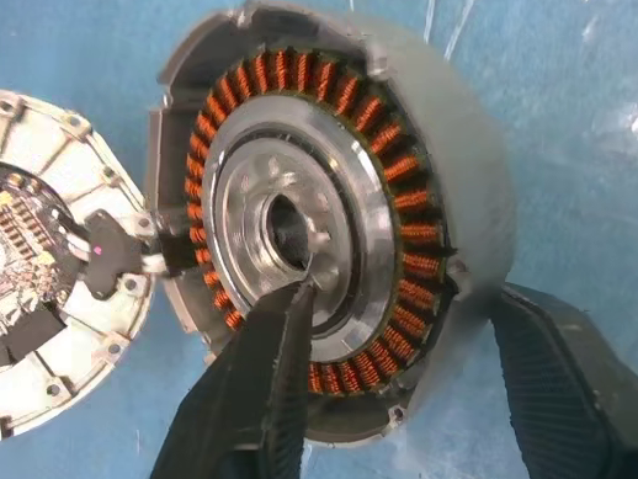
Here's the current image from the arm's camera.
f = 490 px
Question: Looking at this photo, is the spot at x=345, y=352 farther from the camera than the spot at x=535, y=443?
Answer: Yes.

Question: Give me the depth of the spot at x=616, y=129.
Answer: 0.099 metres.

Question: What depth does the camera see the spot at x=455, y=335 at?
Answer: 0.095 metres.

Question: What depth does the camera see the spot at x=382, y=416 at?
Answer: 0.105 metres.

